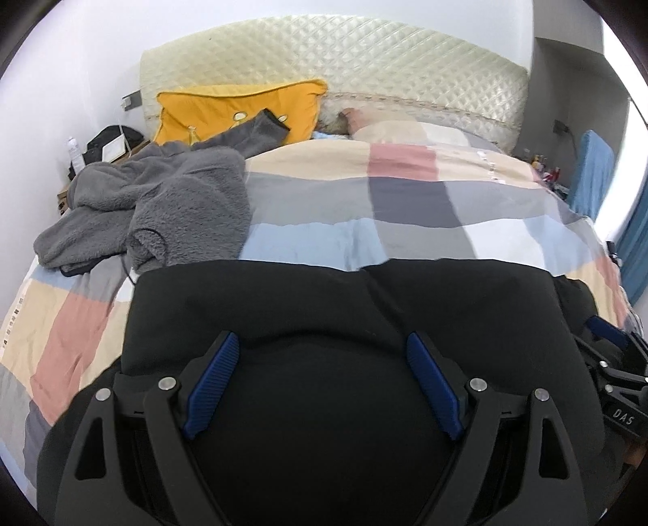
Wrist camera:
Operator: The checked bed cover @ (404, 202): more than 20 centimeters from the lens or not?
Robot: Yes
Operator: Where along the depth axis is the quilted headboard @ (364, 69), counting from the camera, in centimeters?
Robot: 70.3 centimeters
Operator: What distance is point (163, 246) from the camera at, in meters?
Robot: 0.287 meters
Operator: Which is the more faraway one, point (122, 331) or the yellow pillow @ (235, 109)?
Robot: The yellow pillow @ (235, 109)
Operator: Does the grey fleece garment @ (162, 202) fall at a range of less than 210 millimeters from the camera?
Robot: No
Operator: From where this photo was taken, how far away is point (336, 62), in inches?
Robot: 27.2 inches
